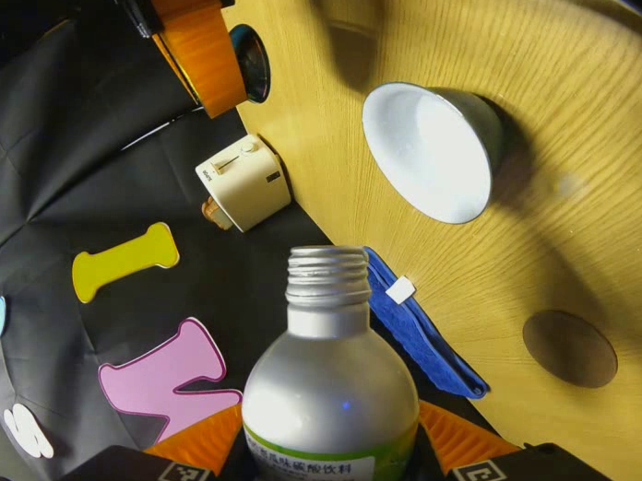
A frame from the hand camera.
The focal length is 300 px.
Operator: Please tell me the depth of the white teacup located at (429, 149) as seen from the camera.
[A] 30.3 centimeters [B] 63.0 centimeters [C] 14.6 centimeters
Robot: C
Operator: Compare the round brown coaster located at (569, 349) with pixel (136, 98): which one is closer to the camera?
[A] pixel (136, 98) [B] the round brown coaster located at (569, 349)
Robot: B
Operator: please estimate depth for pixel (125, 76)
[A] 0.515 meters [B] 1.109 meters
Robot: A
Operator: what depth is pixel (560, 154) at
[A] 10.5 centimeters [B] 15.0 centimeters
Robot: A
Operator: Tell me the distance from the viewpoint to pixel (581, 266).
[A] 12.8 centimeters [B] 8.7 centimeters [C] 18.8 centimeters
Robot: A
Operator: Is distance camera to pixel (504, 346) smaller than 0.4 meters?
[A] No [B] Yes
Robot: B
